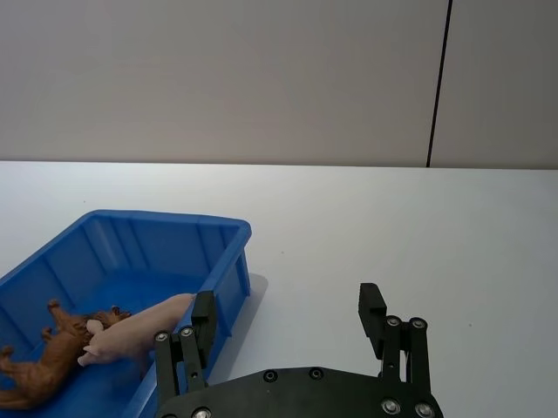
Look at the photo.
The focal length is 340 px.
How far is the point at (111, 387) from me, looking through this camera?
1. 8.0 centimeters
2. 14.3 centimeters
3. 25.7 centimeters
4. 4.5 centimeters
3.
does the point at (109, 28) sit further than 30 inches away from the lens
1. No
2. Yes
1.
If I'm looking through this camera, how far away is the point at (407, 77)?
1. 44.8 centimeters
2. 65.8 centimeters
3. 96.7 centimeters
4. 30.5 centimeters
1.
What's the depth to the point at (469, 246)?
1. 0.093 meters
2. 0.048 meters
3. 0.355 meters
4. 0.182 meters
3.
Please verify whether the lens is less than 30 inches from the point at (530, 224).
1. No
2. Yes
2.
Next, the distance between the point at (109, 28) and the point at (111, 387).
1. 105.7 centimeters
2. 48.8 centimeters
2.
